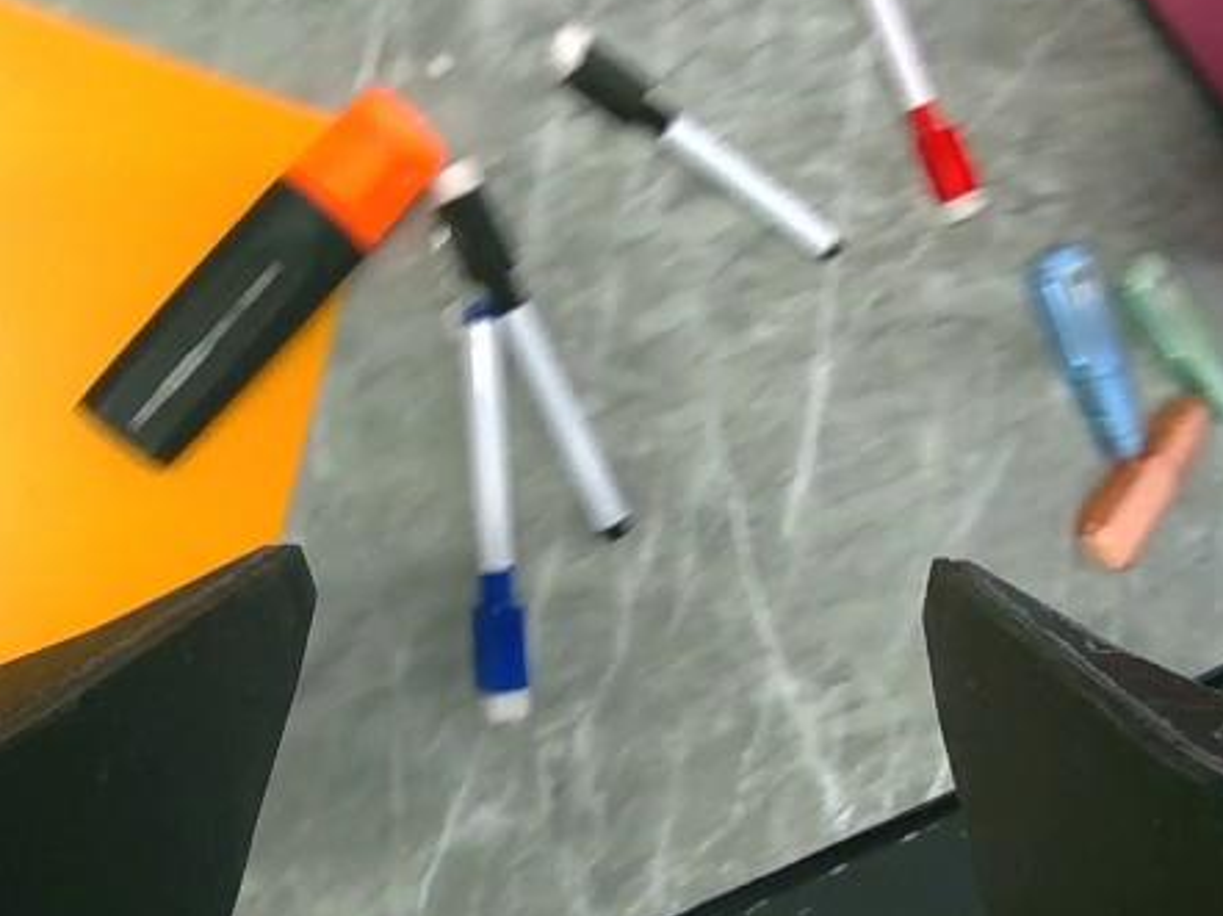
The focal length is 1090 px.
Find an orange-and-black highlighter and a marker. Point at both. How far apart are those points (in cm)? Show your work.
Orange-and-black highlighter: pixel (319, 220), depth ≈ 26.0 cm
Marker: pixel (601, 76), depth ≈ 30.7 cm
Gap across the image ≈ 8.3 cm
Depth gap = 30.7 - 26.0 = 4.7 cm
Straight-line distance = sqrt(gap across the image^2 + depth gap^2) = sqrt(8.3^2 + 4.7^2) = 9.5 cm
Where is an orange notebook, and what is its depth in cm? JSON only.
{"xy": [6, 178], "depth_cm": 24.3}
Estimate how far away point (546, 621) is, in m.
0.308
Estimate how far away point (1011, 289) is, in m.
0.398
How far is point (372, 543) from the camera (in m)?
0.284
